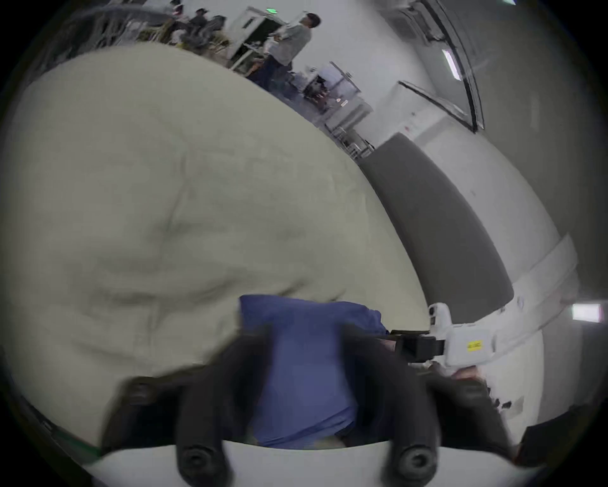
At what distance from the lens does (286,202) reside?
34.0 centimetres

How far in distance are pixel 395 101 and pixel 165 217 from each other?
8940mm

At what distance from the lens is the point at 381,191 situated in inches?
48.46

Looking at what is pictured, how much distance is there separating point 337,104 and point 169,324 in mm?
8168

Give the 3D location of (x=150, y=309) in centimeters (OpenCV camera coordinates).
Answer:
(-13.2, 5.6, 11.1)

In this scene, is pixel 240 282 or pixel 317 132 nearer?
pixel 240 282

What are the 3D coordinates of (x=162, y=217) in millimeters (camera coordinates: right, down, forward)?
(-155, -29, 156)

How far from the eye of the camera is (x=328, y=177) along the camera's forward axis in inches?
24.29

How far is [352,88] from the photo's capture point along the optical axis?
17.111 ft

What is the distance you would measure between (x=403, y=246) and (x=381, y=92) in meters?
7.77

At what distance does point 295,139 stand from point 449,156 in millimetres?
8013

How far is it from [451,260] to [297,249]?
0.94m

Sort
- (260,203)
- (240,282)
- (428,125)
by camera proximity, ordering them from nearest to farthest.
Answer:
(240,282) → (260,203) → (428,125)

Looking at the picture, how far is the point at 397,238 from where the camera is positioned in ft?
3.15

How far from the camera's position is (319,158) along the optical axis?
685 millimetres

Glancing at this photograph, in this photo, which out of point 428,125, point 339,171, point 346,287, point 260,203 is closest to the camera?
point 260,203

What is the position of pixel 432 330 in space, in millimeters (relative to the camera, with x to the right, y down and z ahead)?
(207, 140, 221)

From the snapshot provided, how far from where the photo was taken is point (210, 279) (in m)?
0.17

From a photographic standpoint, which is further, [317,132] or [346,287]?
[317,132]

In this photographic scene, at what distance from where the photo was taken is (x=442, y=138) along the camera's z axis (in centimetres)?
538.4

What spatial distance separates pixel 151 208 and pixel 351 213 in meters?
0.54

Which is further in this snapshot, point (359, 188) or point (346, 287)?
point (359, 188)

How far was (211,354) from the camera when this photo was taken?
129 millimetres
